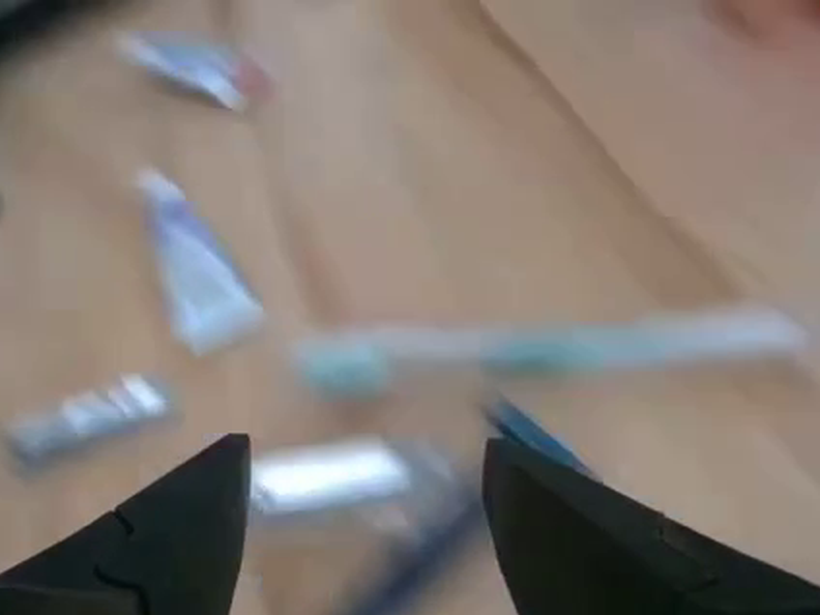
- In this image, is the toothbrush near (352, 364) less than 200 mm from the tips of the fingers? Format: JSON
- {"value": true}
